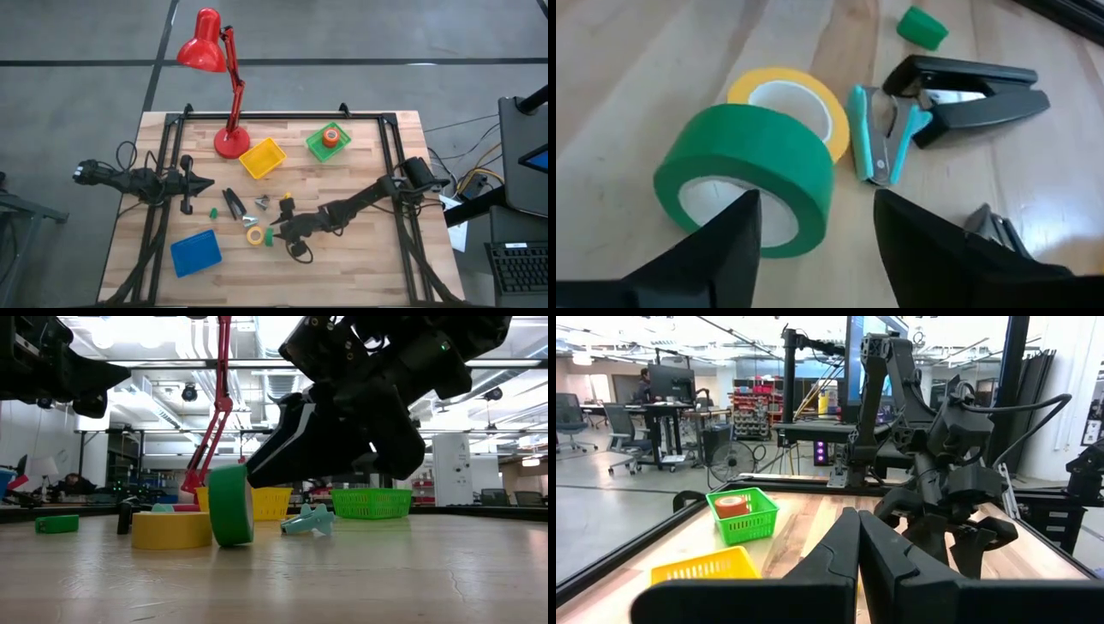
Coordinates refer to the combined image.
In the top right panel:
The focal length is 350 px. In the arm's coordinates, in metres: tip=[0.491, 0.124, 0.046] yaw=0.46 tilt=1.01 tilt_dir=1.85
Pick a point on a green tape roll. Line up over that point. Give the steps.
Green tape roll: pixel (752, 173)
Spot straight below the gripper: (812, 225)
Gap right in the image ≈ -0.024 m
Gap up in the image ≈ 0.008 m
Image right, in the arm's axes = (cos(yaw), sin(yaw)) = (cos(0.46), sin(0.46)) = (0.896, 0.444)
Image up, in the arm's axes = (-sin(yaw), cos(yaw)) = (-0.444, 0.896)
Move = gap right * image right + gap up * image up = -0.024 * (0.896, 0.444) + 0.008 * (-0.444, 0.896) = (-0.025, -0.003) m
Target = tip + move = (0.491, 0.124) + (-0.025, -0.003) = (0.466, 0.121) m
Distance to move = sqrt((-0.025)^2 + (-0.003)^2) = 0.025 m
Lined up before the move (within 0.02 m)? 0.025 >= 0.02, so no
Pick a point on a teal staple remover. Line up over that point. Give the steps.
Teal staple remover: pixel (880, 147)
Spot straight below the gripper: (812, 225)
Gap right in the image ≈ 0.050 m
Gap up in the image ≈ 0.063 m
Image right, in the arm's axes = (cos(yaw), sin(yaw)) = (cos(0.46), sin(0.46)) = (0.896, 0.444)
Image up, in the arm's axes = (-sin(yaw), cos(yaw)) = (-0.444, 0.896)
Move = gap right * image right + gap up * image up = 0.050 * (0.896, 0.444) + 0.063 * (-0.444, 0.896) = (0.017, 0.079) m
Target = tip + move = (0.491, 0.124) + (0.017, 0.079) = (0.508, 0.203) m
Distance to move = sqrt(0.017^2 + 0.079^2) = 0.081 m
Lined up before the move (within 0.02 m)? 0.081 >= 0.02, so no
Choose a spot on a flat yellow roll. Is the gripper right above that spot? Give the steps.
Flat yellow roll: pixel (799, 104)
Spot straight below the gripper: (812, 225)
Gap right in the image ≈ 0.003 m
Gap up in the image ≈ 0.078 m
Image right, in the arm's axes = (cos(yaw), sin(yaw)) = (cos(0.46), sin(0.46)) = (0.896, 0.444)
Image up, in the arm's axes = (-sin(yaw), cos(yaw)) = (-0.444, 0.896)
Move = gap right * image right + gap up * image up = 0.003 * (0.896, 0.444) + 0.078 * (-0.444, 0.896) = (-0.032, 0.071) m
Target = tip + move = (0.491, 0.124) + (-0.032, 0.071) = (0.459, 0.195) m
Distance to move = sqrt((-0.032)^2 + 0.071^2) = 0.078 m
Lined up (within 0.02 m)? 0.078 >= 0.02, so no
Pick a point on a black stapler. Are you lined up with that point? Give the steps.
Black stapler: pixel (975, 83)
Spot straight below the gripper: (812, 225)
Gap right in the image ≈ 0.124 m
Gap up in the image ≈ 0.124 m
Image right, in the arm's axes = (cos(yaw), sin(yaw)) = (cos(0.46), sin(0.46)) = (0.896, 0.444)
Image up, in the arm's axes = (-sin(yaw), cos(yaw)) = (-0.444, 0.896)
Move = gap right * image right + gap up * image up = 0.124 * (0.896, 0.444) + 0.124 * (-0.444, 0.896) = (0.056, 0.166) m
Target = tip + move = (0.491, 0.124) + (0.056, 0.166) = (0.547, 0.290) m
Distance to move = sqrt(0.056^2 + 0.166^2) = 0.175 m
Lined up (within 0.02 m)? 0.175 >= 0.02, so no
